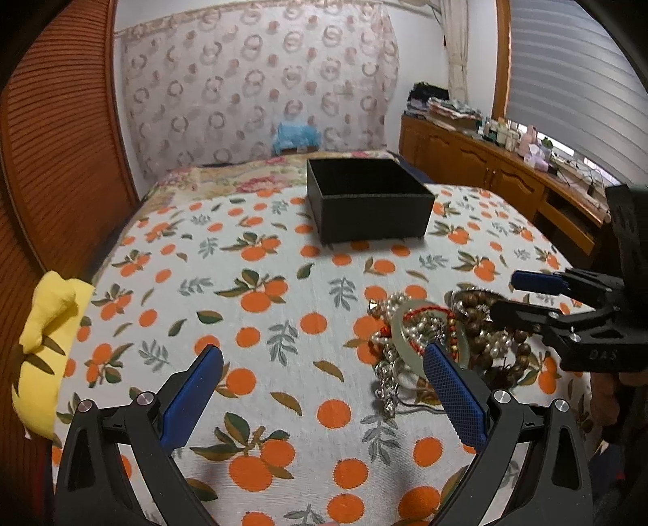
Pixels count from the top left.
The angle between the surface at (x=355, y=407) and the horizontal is 0 degrees.
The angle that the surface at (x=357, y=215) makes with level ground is 87 degrees.
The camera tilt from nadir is 49 degrees.
